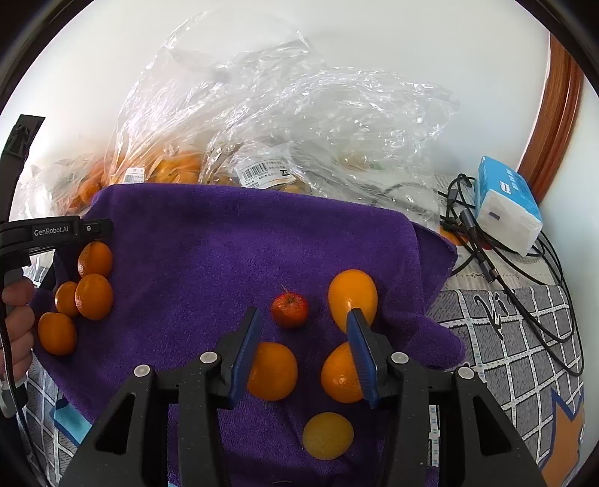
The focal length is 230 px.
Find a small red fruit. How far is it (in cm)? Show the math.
Pixel: (290, 310)
Endpoints: (270, 310), (309, 310)
Size in pixels = 309 - 270 = 39 px
True size ~ 2.4 cm
Distance = focal length * true size / size in pixels = 230 * 2.4 / 39 = 14.2 cm
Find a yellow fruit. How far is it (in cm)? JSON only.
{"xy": [328, 436], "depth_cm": 8.4}
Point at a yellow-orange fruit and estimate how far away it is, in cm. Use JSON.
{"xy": [353, 296], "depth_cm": 13.0}
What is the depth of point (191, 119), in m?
0.229
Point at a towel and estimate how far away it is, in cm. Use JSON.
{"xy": [225, 244], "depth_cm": 18.7}
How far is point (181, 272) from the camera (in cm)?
16.8
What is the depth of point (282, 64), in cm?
19.7
